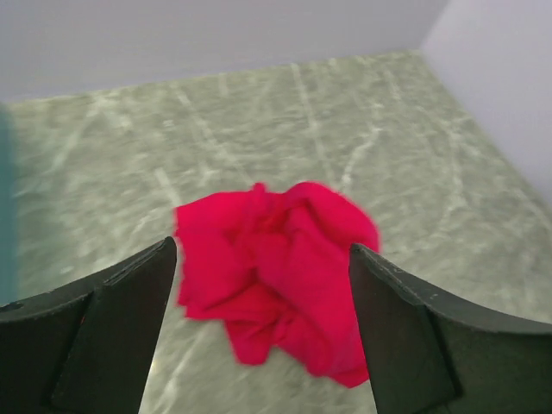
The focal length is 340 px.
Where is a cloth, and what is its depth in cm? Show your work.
Location: (265, 265)
Opposite edges: (266, 359), (280, 194)
Apparent size = √((280 − 266)² + (359 − 194)²) = 166 px
Real size ≈ 18.8 cm
Depth = focal length × real size / apparent size = 340 × 18.8 / 166 = 38.5 cm
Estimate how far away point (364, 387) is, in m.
0.399
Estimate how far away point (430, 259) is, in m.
0.510
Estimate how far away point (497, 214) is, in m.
0.591
